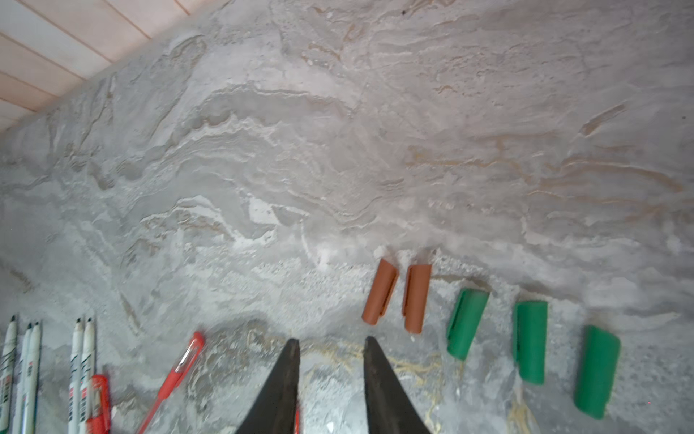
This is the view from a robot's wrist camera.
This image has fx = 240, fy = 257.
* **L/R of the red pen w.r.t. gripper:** left
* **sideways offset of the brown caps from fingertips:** 0.05 metres to the right
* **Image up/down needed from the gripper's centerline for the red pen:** down
